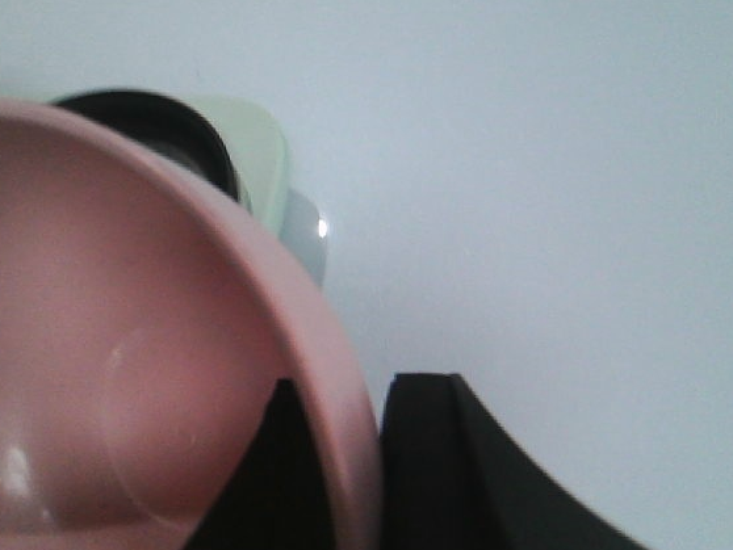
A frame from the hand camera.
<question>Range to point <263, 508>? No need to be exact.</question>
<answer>Roughly 8 cm.</answer>
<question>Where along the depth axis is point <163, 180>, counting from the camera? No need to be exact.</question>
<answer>Roughly 10 cm.</answer>
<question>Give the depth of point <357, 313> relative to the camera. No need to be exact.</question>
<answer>Roughly 36 cm.</answer>
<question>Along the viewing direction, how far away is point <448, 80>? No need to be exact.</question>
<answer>Roughly 42 cm.</answer>
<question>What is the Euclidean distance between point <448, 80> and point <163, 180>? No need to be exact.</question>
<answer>Roughly 35 cm.</answer>
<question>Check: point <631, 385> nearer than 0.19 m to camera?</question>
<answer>Nope.</answer>
